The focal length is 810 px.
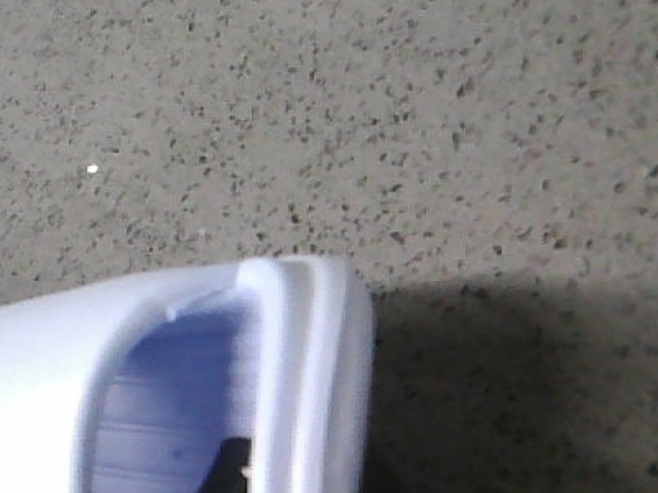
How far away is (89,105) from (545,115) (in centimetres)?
16.7

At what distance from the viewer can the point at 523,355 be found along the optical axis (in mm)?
165

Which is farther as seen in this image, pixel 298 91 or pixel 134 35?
pixel 134 35

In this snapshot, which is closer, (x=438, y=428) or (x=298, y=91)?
(x=438, y=428)

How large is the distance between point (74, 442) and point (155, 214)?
0.447ft

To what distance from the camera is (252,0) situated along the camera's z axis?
0.839ft

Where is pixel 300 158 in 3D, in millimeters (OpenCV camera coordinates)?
(-8, -24, 220)

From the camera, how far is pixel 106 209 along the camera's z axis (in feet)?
0.848

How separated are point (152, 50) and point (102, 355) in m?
0.180

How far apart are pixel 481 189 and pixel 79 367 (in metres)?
0.103

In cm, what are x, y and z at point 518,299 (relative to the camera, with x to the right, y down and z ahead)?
(3.9, 1.1, 17.0)

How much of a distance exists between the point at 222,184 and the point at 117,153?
0.053 metres

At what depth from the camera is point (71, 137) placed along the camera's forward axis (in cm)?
28.4

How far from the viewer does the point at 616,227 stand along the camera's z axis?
0.542ft

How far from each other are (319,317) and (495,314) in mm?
83

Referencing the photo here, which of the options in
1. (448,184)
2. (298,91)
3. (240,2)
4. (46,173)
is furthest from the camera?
(46,173)

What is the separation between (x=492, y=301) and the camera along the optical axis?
173 millimetres

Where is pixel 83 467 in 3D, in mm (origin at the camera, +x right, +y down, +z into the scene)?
(-35, 32, 114)

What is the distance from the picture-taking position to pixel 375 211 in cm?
19.9

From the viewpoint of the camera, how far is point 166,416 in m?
0.135

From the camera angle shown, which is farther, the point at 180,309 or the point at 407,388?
the point at 407,388

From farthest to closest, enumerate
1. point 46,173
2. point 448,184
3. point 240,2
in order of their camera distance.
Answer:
point 46,173
point 240,2
point 448,184

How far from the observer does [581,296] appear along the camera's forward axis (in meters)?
0.164
